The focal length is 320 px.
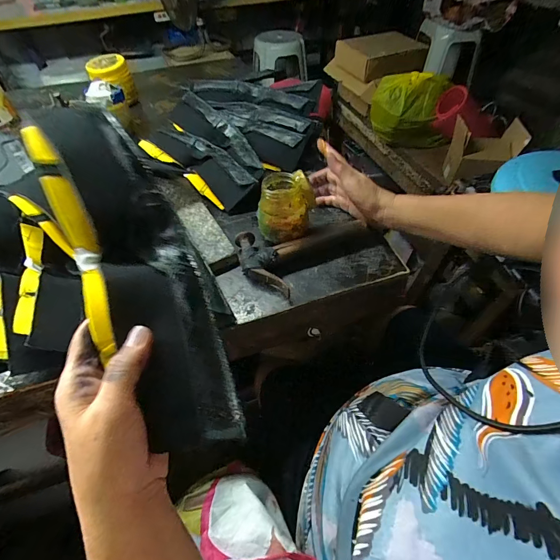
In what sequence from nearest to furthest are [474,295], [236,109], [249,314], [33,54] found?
[249,314] < [236,109] < [474,295] < [33,54]

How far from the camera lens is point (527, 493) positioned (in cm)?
16.1

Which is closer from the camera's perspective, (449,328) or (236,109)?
(236,109)

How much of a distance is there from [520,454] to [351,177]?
34.8 cm

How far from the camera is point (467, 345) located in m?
1.002

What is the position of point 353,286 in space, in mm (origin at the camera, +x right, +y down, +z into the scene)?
(96, 9, 418)

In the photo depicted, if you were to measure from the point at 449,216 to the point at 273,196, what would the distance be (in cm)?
22.2

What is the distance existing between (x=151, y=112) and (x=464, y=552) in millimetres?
984

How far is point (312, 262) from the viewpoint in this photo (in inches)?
17.49

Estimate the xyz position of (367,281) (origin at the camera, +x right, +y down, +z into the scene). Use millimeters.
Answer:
(115, 2, 420)

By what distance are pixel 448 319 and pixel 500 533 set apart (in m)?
1.005

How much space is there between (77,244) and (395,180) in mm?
1108

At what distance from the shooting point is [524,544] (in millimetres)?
149

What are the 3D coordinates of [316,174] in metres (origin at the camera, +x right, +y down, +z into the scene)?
(0.057, -0.168, 0.512)

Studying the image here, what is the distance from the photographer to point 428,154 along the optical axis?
1.078m

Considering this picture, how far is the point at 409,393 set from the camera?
0.360 metres

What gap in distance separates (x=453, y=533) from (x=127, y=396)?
20.9 centimetres

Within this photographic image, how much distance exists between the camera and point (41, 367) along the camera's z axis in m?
0.318

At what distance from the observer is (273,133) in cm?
60.1

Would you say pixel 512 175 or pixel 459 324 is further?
pixel 459 324

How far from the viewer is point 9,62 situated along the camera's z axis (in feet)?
6.441

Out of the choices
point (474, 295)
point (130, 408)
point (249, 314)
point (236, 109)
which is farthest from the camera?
point (474, 295)

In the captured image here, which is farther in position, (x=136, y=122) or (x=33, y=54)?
(x=33, y=54)
